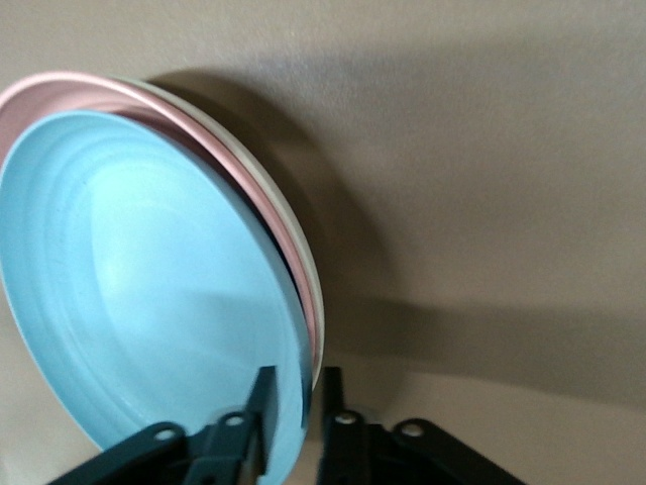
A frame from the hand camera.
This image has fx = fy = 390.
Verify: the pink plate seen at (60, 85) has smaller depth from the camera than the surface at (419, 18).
no

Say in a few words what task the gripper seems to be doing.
Handling stacked dishes

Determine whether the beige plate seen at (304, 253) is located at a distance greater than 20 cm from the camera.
no

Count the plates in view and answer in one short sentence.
There are three plates.

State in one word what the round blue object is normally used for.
Eating

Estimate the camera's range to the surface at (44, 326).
22.7 cm

